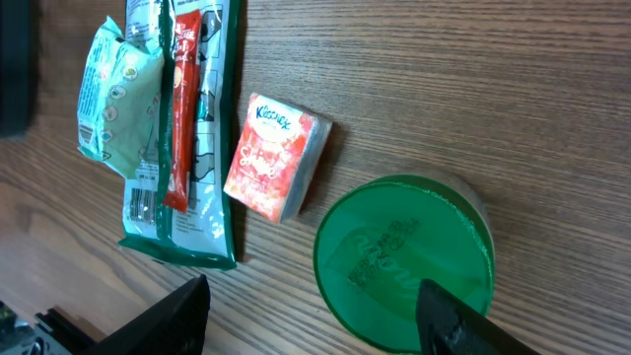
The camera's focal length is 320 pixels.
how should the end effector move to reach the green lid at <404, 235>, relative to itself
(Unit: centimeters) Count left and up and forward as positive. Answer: [-3.3, 0.4, 2.4]
